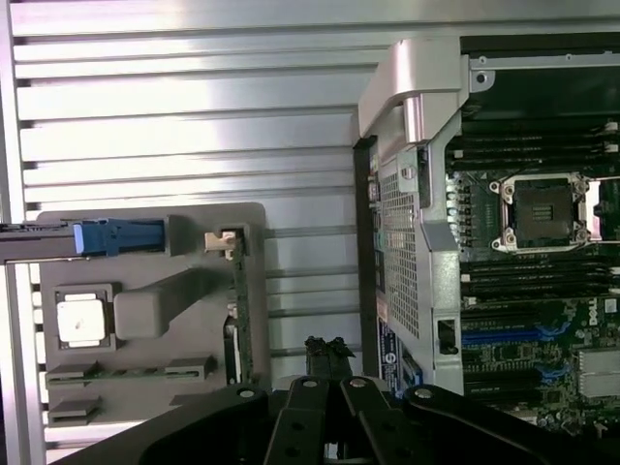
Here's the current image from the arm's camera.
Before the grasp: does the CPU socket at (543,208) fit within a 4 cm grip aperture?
no

